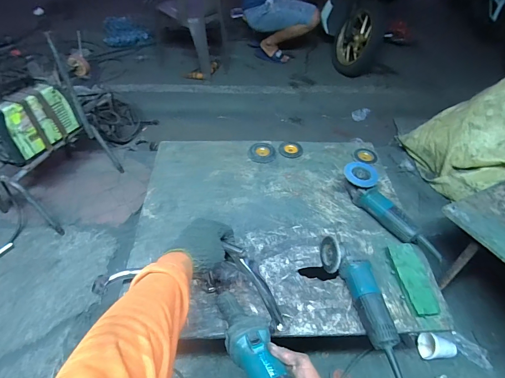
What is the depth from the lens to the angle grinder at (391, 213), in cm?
87.1
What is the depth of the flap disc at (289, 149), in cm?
107.5
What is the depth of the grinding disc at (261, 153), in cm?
106.2
